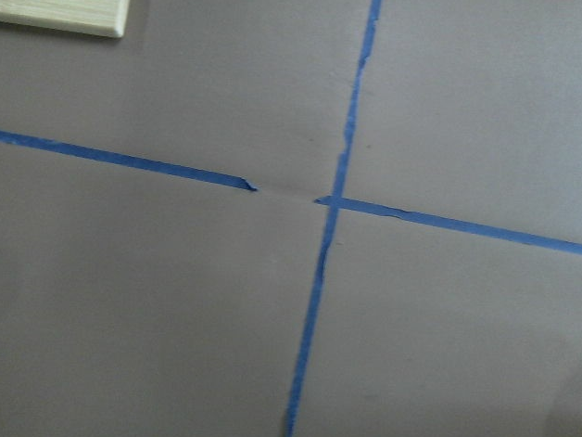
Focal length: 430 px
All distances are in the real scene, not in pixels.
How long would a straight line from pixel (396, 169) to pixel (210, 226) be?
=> 18.2 cm
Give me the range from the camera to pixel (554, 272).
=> 41.3 cm
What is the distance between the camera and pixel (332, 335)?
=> 39.6 cm
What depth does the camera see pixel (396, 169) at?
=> 40.6 cm
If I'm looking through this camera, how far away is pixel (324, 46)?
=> 40.5 cm
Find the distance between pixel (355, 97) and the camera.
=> 40.5 cm
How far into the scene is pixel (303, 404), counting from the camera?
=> 39.2 cm
